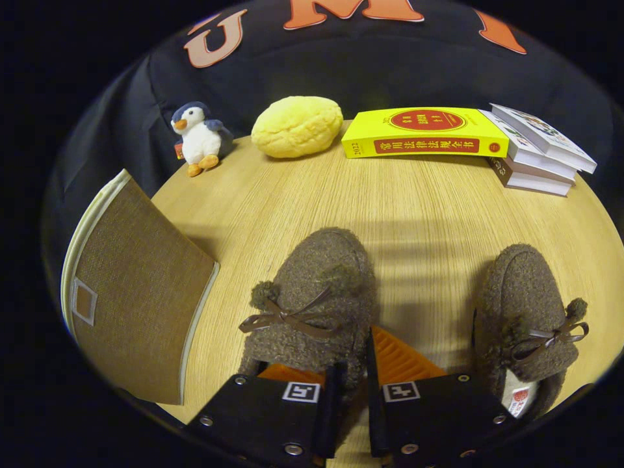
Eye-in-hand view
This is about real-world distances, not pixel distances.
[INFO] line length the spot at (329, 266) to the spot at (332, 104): 13.6 in
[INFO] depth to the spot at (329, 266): 5.5 in
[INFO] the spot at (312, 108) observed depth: 11.7 in
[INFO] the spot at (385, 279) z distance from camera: 7.4 in
